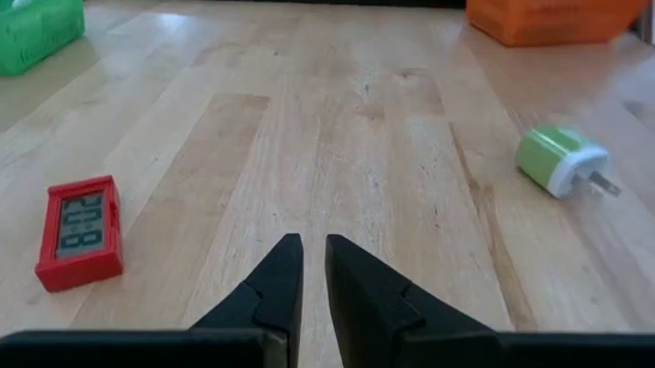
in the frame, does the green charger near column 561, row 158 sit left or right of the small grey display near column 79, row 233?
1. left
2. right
2.
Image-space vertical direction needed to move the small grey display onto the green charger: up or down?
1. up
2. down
1.
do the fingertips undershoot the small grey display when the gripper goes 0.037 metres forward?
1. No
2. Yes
2.
